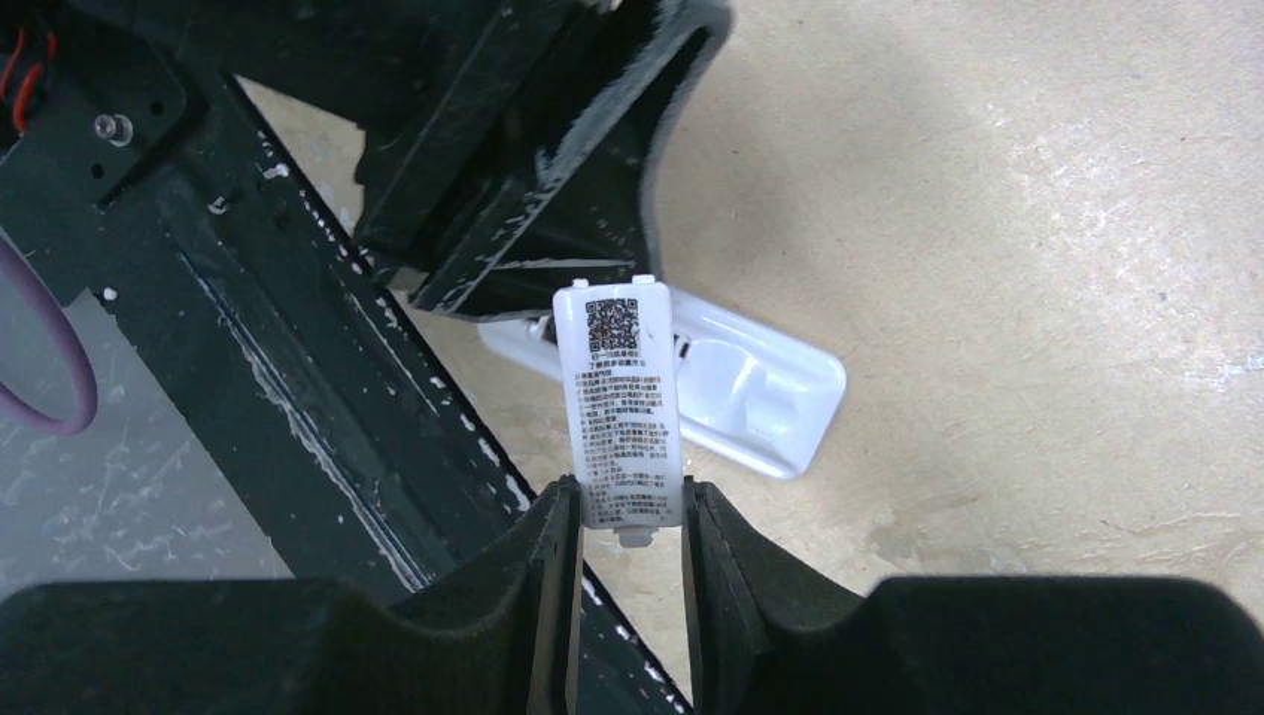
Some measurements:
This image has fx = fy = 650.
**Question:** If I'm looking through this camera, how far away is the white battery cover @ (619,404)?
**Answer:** Close to 136 millimetres.

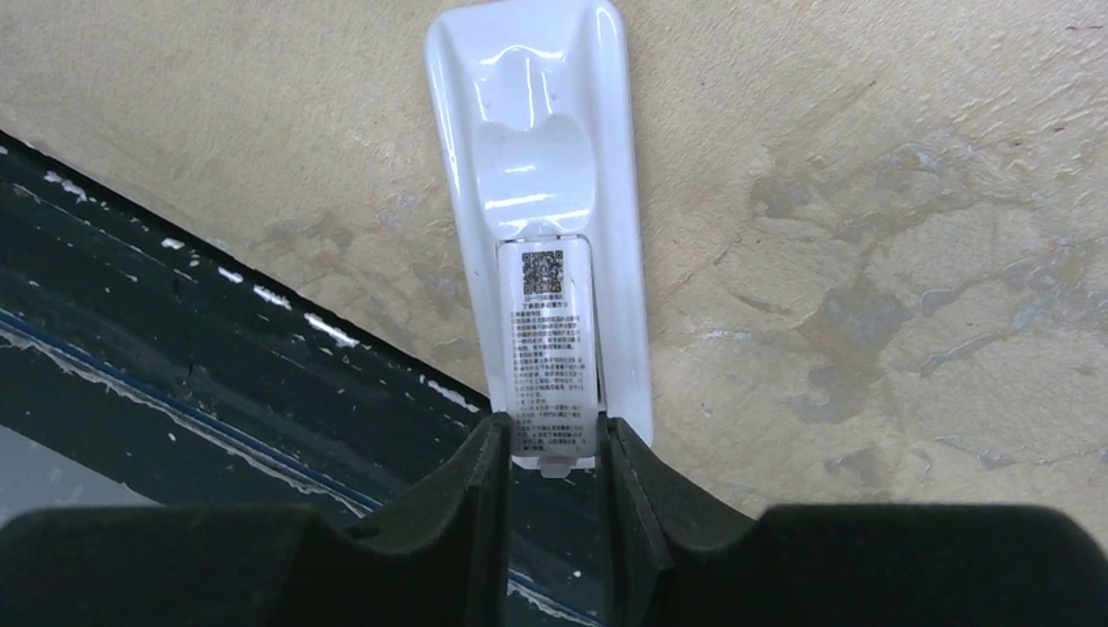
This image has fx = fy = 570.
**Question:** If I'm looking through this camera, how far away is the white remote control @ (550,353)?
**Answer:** Close to 141 millimetres.

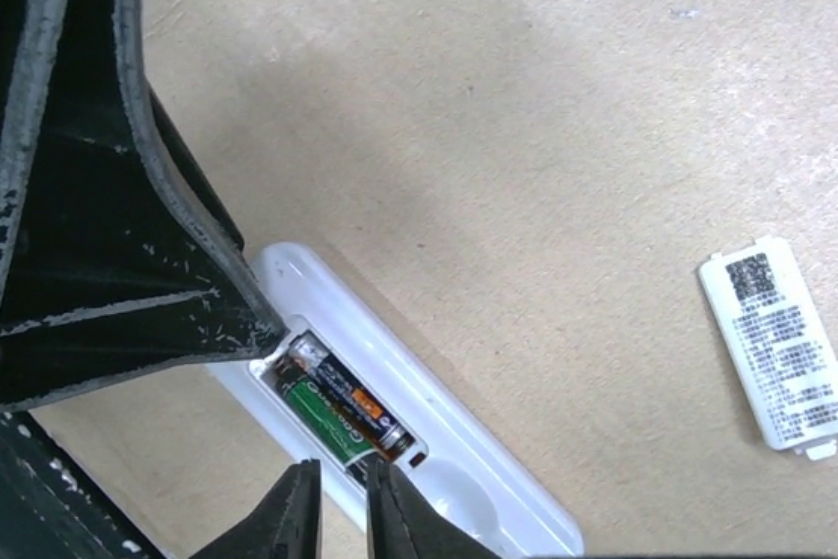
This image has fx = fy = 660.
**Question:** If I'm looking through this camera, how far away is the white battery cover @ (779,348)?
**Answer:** Close to 179 millimetres.

